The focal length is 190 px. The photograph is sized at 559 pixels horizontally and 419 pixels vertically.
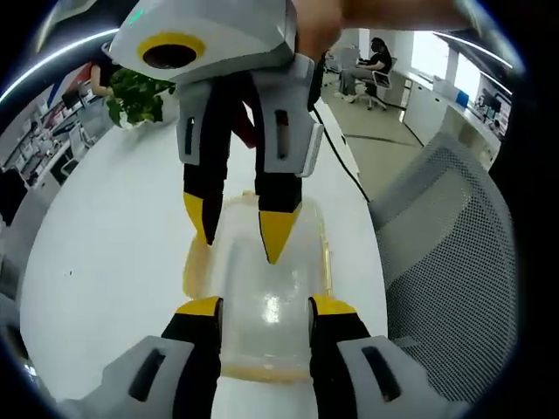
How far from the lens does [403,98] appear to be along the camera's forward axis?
7.098 feet

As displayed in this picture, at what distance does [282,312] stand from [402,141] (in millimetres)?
2510

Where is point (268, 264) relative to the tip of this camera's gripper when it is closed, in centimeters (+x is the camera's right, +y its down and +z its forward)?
(-0.4, 1.6, 10.3)

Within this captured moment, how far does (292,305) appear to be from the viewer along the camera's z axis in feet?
0.64

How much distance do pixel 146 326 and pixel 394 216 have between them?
394 millimetres

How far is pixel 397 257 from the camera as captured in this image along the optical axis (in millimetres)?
216

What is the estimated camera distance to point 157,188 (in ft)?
1.07

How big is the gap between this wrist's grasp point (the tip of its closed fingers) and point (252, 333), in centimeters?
10.4

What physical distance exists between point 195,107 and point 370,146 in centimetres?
206.8

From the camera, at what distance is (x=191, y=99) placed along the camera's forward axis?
9.9cm

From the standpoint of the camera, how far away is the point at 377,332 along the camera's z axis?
0.533 feet

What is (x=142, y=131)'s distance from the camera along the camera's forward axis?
0.54m

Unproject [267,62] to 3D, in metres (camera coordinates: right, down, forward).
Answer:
(-0.003, -0.071, 0.067)

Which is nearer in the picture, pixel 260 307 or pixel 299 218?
pixel 260 307

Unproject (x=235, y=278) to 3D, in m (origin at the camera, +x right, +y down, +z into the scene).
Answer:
(-0.047, 0.084, 0.215)

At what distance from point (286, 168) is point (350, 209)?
0.21 meters

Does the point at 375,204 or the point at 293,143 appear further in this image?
the point at 375,204

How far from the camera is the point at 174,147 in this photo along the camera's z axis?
0.42 m

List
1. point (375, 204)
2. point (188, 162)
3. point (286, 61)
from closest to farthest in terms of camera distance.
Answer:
point (286, 61), point (188, 162), point (375, 204)

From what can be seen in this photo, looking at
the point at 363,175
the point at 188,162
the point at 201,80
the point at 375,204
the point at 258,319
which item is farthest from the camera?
the point at 363,175

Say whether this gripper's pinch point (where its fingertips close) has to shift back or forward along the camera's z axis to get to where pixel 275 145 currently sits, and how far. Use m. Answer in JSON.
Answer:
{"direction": "back", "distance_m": 0.030}

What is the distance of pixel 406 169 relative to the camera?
0.677ft

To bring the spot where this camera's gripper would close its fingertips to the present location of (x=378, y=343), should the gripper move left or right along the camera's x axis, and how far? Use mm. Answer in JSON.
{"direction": "right", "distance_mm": 43}

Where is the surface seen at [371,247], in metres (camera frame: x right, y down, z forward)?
(0.139, 0.051, 0.232)

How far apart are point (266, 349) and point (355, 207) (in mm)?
238

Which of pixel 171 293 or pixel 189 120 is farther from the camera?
pixel 171 293

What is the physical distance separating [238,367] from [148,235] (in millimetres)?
246
